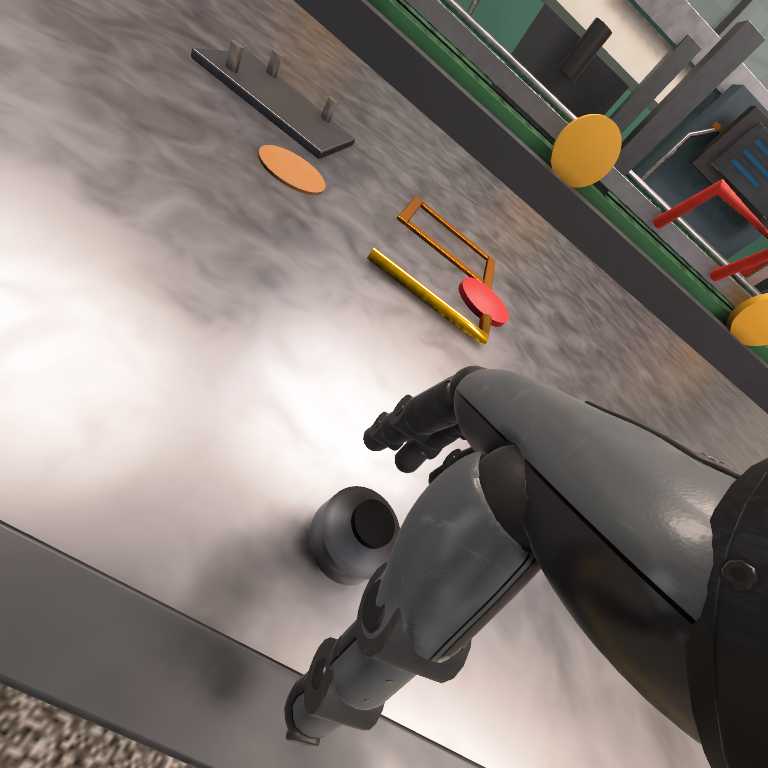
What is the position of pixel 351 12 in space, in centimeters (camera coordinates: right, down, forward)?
(-12.6, -144.2, 143.8)

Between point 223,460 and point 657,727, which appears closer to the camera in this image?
point 223,460

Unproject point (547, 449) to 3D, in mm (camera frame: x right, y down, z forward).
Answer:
(33, 13, 75)

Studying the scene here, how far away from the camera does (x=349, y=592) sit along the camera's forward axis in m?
0.210

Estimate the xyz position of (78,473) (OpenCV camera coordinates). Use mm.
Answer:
(-144, 42, 174)

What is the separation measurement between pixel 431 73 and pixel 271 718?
6.347ft

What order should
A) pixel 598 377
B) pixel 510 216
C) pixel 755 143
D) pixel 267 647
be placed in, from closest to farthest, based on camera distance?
pixel 267 647 < pixel 598 377 < pixel 510 216 < pixel 755 143

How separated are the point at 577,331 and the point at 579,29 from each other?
4.178 m

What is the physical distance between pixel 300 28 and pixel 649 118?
1.554 metres

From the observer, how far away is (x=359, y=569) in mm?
198

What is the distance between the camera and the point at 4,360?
184 millimetres

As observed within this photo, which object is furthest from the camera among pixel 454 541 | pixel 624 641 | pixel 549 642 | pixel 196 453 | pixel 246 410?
pixel 549 642

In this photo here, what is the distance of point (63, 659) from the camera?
120mm

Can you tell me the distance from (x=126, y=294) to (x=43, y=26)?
0.341 meters

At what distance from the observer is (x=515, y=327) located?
0.552 m

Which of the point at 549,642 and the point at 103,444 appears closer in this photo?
the point at 103,444

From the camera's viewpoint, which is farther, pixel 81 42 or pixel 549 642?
pixel 81 42

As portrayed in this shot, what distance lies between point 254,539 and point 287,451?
5.7cm

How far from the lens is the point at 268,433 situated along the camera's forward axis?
239mm

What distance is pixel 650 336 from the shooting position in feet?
3.358

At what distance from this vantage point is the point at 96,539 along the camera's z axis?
0.540 ft

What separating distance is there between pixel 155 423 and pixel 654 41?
492.9 cm

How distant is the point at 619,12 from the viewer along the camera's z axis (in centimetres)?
317.9
